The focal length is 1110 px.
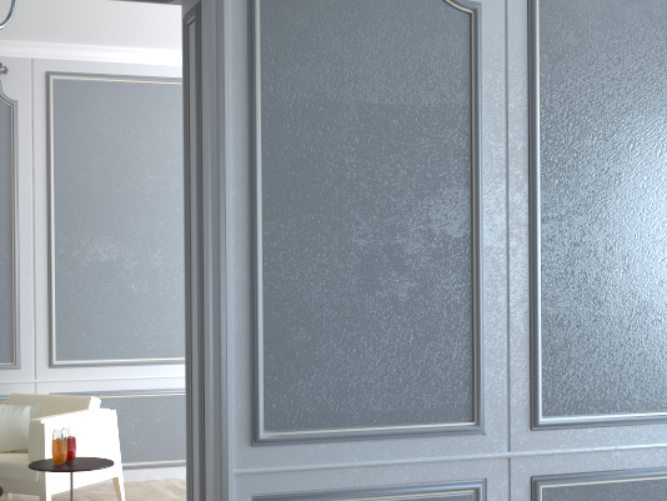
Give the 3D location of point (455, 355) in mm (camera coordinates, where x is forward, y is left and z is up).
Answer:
(3720, -404, -350)

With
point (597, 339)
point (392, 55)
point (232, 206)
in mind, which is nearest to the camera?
point (232, 206)

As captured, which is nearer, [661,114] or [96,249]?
[661,114]

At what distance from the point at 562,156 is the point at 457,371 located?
2.74ft

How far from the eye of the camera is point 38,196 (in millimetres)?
6765

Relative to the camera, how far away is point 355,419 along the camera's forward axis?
3575 mm

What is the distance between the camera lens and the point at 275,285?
137 inches

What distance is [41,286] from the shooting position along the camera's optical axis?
6.75 meters

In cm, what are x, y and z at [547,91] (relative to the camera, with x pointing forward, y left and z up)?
(388, -73, 54)

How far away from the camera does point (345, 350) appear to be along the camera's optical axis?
141 inches

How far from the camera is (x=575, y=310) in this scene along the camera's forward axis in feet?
12.8

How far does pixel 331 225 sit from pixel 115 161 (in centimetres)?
369

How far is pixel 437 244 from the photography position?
3707 mm

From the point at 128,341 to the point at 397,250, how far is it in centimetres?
368

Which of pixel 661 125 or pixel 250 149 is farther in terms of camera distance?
pixel 661 125

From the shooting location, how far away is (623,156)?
399 cm

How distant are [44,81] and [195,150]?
359cm

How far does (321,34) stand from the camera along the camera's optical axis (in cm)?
357

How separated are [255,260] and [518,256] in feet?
3.11

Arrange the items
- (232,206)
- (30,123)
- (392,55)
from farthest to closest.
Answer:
(30,123), (392,55), (232,206)

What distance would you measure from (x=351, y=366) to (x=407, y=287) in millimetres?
323

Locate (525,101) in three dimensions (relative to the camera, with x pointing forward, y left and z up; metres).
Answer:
(3.85, -0.65, 0.50)

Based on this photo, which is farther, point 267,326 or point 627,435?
point 627,435
